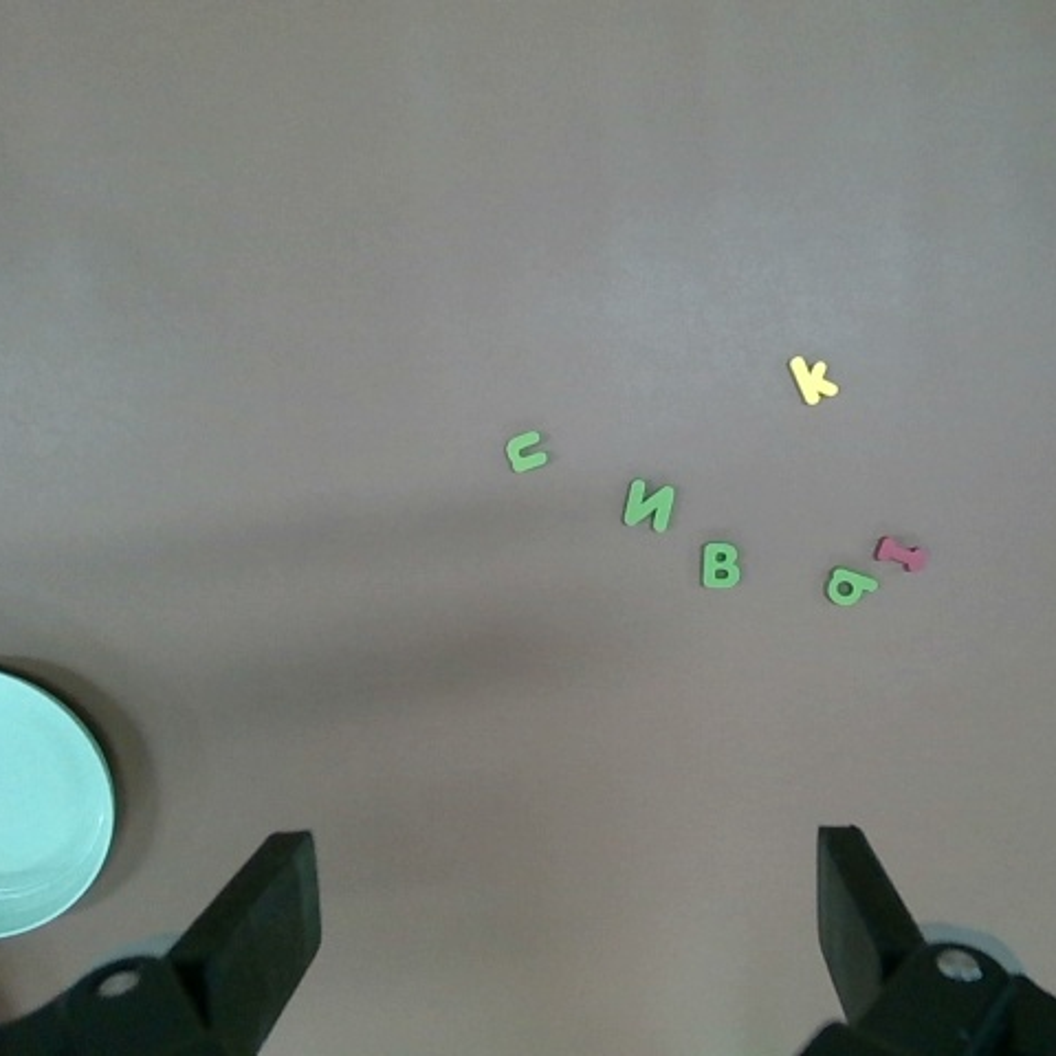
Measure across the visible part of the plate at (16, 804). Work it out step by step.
Real size ≈ 18.5 cm
Edges: (15, 678), (15, 933)
Size in the image = 933 − 678 = 255 px
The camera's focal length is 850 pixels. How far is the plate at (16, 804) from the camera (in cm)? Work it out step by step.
Depth = focal length × real size / size in the image = 850 × 18.5 / 255 = 61.7 cm
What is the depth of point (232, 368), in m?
0.565
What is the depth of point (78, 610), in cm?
58.6
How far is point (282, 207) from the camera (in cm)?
55.1
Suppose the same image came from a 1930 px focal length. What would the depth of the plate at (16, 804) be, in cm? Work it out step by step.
Depth = focal length × real size / size in the image = 1930 × 18.5 / 255 = 140.0 cm
